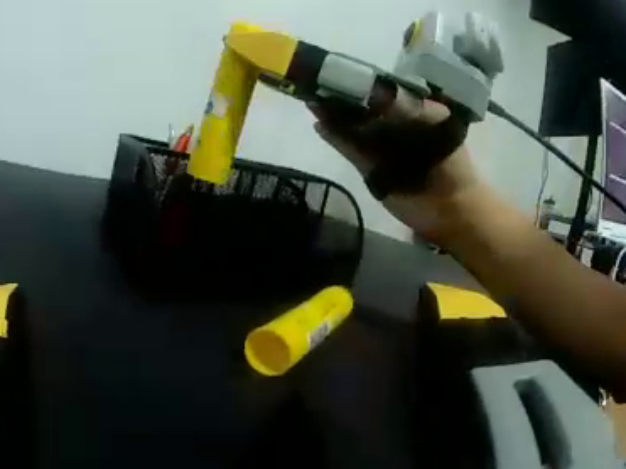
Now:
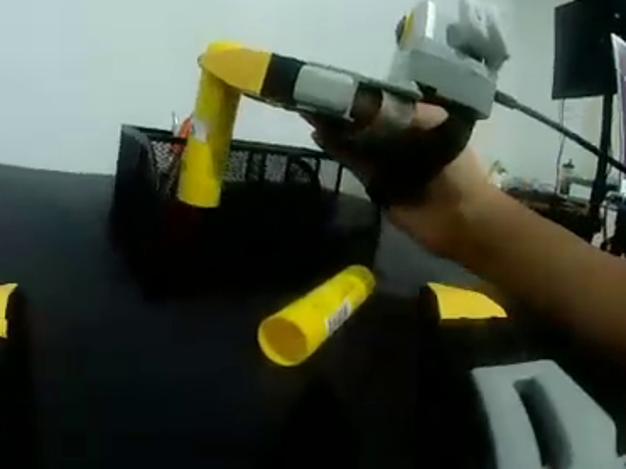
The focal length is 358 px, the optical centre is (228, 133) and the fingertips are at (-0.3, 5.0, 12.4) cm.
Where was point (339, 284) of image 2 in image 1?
[321, 302]
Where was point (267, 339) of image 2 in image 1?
[253, 351]
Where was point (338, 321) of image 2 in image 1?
[319, 336]
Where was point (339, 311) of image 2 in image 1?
[320, 327]
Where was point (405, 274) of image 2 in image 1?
[385, 293]
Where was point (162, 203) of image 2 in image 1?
[158, 209]
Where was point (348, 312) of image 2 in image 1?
[328, 330]
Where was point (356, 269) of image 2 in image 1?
[337, 290]
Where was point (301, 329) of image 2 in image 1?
[285, 342]
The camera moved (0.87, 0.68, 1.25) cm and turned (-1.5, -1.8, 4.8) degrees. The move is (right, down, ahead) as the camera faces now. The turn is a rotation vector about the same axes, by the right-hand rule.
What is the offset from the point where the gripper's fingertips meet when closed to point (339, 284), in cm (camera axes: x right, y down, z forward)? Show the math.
In image 1: (321, 302)
Lens distortion: too large to triangulate
Depth by eye ≈ 20.2 cm
Right of the camera ≈ 7.0 cm
Down from the camera ≈ 9.4 cm
From the fingertips = (right, down, depth) - fingertips = (7.0, 9.4, 20.2) - (-0.3, 5.0, 12.4) = (7.3, 4.4, 7.8) cm
Between the fingers? no
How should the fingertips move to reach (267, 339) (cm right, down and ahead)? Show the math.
In image 1: (253, 351)
Lens distortion: too large to triangulate
Depth by eye ≈ 15.9 cm
Right of the camera ≈ 2.0 cm
Down from the camera ≈ 10.5 cm
From the fingertips = (right, down, depth) - fingertips = (2.0, 10.5, 15.9) - (-0.3, 5.0, 12.4) = (2.3, 5.5, 3.5) cm
Between the fingers? no
